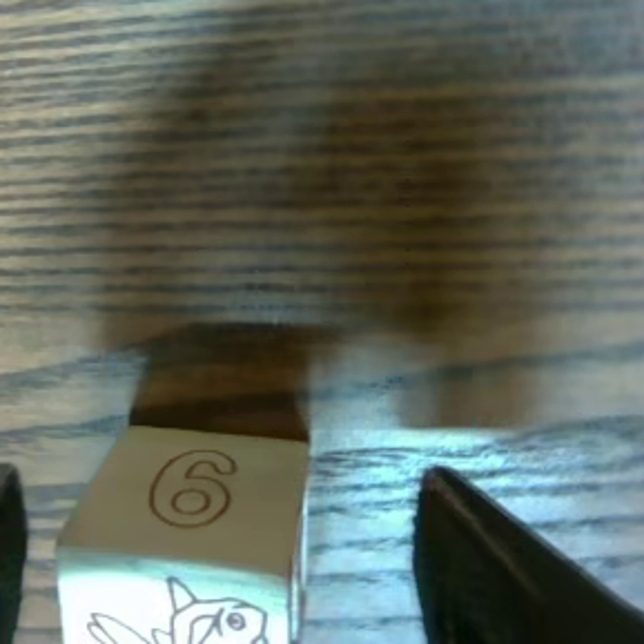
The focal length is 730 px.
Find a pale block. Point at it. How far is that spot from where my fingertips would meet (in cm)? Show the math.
Where the fingertips would meet: at (214, 505), depth ≈ 9.5 cm
Pale block: at (186, 531), depth ≈ 9.4 cm
Forward = object depth - fingertip depth = 9.4 - 9.5 = -0.1 cm
Right of the fingertips ≈ -0.4 cm
Down from the fingertips ≈ 0.3 cm
Straight-line distance = √(forward² + right² + down²) = √((-0.1)² + (-0.4)² + 0.3²) = 0.5 cm
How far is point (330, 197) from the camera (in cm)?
10.2
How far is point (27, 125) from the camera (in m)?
0.11
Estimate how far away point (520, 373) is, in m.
0.10
